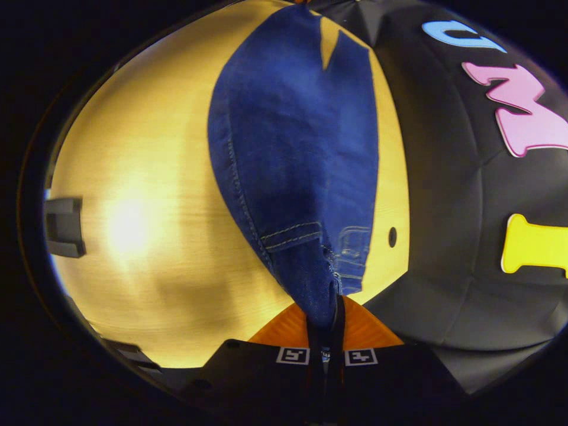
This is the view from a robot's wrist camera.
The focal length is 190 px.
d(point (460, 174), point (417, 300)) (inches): 17.6
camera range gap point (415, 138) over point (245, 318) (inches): 9.0
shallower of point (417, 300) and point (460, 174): point (460, 174)
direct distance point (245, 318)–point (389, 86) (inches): 31.7
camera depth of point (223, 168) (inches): 6.8
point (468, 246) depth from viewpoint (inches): 11.7
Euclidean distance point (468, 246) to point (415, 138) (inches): 15.0
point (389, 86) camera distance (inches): 17.5
